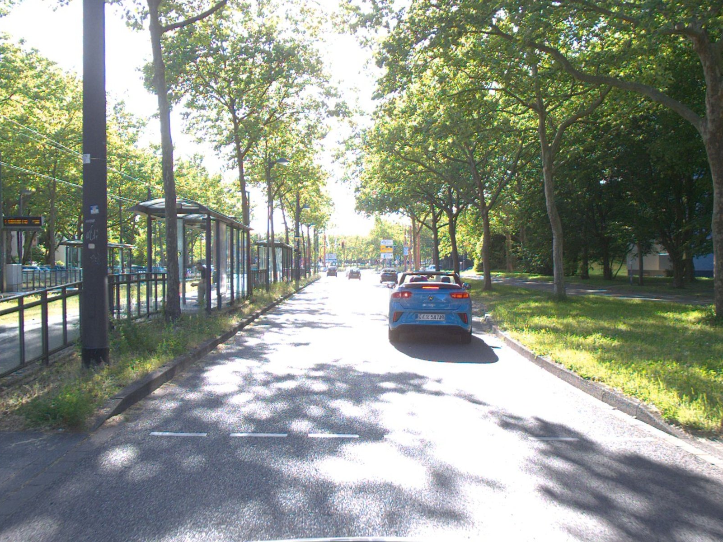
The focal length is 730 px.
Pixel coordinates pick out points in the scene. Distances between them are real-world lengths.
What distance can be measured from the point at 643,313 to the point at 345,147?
25.4m

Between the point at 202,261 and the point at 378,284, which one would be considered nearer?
the point at 202,261

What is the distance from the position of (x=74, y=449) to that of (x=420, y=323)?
927 cm

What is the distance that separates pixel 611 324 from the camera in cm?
1702

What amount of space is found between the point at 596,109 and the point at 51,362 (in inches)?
1034

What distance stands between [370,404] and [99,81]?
5278mm

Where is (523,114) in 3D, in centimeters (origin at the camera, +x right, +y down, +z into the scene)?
(770, -712, 3484)

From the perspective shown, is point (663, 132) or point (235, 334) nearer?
point (235, 334)

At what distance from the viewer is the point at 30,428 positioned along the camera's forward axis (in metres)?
6.66

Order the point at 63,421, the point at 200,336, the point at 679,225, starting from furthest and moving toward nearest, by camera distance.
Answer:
the point at 679,225 > the point at 200,336 > the point at 63,421

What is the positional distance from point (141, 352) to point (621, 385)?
670 cm

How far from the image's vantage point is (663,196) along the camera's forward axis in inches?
1504

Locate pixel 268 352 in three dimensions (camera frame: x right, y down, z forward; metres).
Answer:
(-1.67, 1.39, 13.01)

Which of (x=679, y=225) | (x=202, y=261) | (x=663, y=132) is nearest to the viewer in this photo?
(x=202, y=261)

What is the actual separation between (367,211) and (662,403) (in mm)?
70430

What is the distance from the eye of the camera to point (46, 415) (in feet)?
22.7

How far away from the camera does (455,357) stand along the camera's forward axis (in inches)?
500

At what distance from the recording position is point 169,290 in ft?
48.5

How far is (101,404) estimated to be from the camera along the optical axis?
6.99m

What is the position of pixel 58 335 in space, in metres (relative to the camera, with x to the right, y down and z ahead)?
(-4.92, 1.00, 11.75)

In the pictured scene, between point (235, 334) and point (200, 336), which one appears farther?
point (235, 334)

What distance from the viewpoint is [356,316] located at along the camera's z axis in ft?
74.7

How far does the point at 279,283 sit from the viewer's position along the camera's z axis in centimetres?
3522
